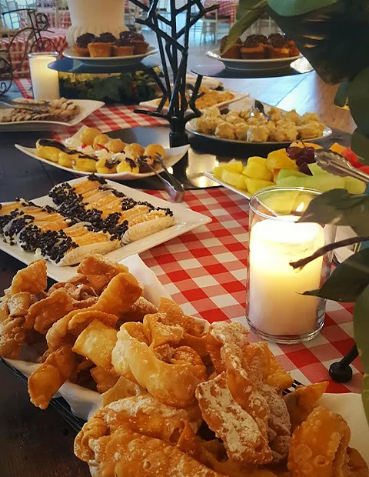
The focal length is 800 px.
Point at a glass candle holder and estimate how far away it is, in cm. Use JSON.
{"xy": [277, 271], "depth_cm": 94.4}
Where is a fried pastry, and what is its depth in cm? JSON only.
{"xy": [157, 370], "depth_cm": 75.2}
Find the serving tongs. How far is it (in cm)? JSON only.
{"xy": [168, 182], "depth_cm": 139.4}
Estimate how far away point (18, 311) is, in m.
0.870
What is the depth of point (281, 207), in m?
0.952
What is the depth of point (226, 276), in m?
1.111
